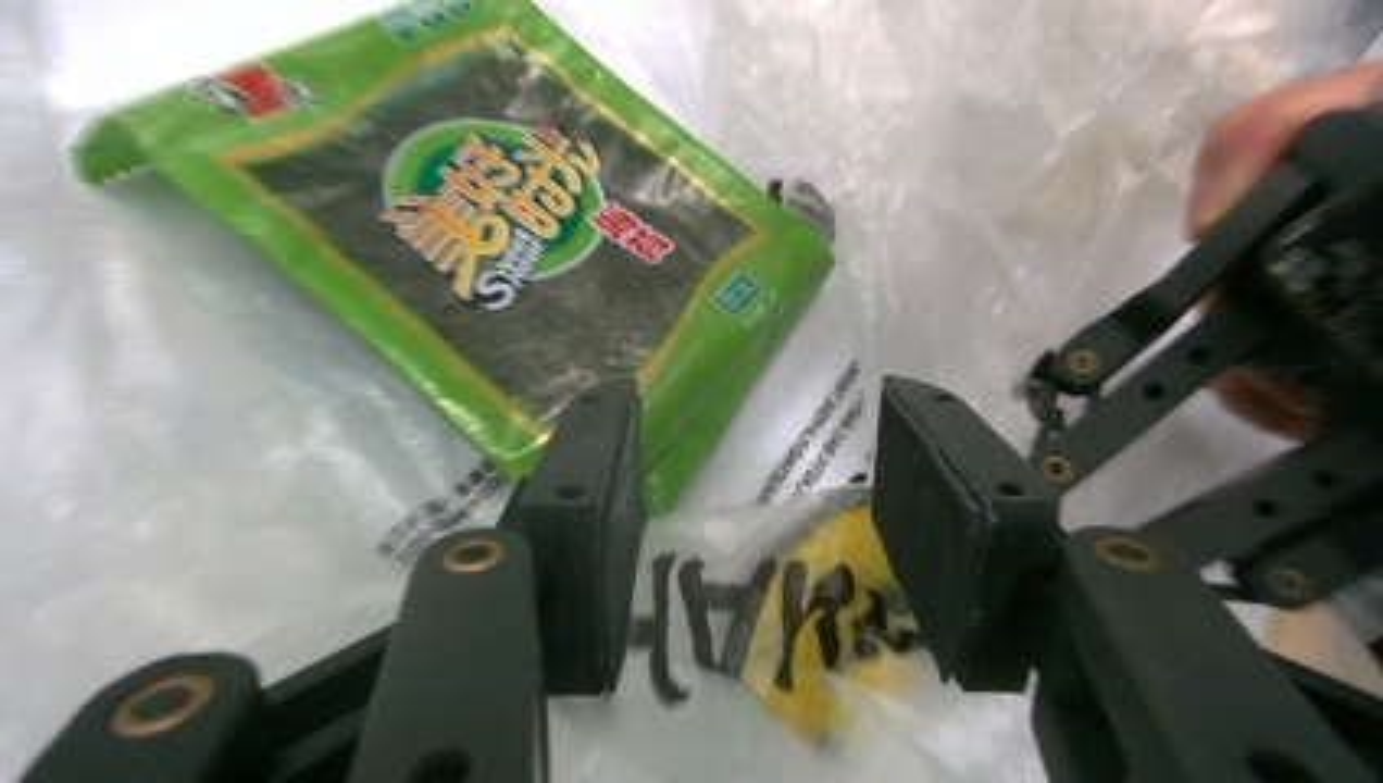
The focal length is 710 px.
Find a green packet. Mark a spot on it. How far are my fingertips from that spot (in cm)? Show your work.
Where the fingertips would meet: at (752, 438), depth ≈ 11.4 cm
Green packet: at (510, 223), depth ≈ 16.9 cm
Forward = object depth - fingertip depth = 16.9 - 11.4 = 5.5 cm
Right of the fingertips ≈ -5.3 cm
Down from the fingertips ≈ -4.8 cm
Total distance = √(forward² + right² + down²) = √(5.5² + (-5.3)² + (-4.8)²) = 9.0 cm
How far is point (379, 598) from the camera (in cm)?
13.8
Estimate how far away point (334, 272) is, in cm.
14.6
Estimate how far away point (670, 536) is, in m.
0.16
